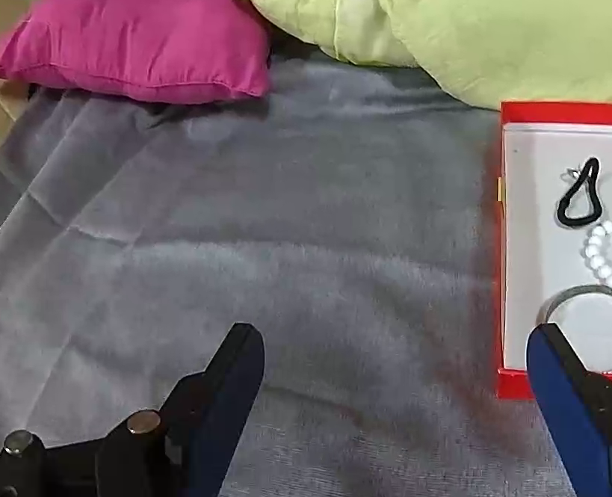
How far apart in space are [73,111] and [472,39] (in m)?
0.49

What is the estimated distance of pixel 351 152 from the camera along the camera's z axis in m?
0.42

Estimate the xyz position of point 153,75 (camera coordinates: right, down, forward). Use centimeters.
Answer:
(-18.2, -19.1, 48.2)

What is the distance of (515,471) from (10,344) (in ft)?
1.28

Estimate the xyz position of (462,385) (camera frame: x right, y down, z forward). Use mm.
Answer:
(79, 73, 223)

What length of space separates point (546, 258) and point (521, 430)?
0.388ft

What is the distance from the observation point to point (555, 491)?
0.548ft

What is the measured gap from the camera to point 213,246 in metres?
0.35

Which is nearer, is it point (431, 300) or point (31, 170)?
point (431, 300)

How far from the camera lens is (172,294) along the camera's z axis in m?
0.33

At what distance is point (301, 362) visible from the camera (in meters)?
0.26

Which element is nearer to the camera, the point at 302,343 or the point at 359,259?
the point at 302,343

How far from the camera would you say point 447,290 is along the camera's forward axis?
27.2cm

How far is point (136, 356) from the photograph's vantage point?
11.64 inches

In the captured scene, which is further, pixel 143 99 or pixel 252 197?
pixel 143 99

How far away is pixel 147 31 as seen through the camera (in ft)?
1.55

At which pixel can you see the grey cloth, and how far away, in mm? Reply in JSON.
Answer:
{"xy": [243, 267], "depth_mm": 328}

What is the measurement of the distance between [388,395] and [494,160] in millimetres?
225
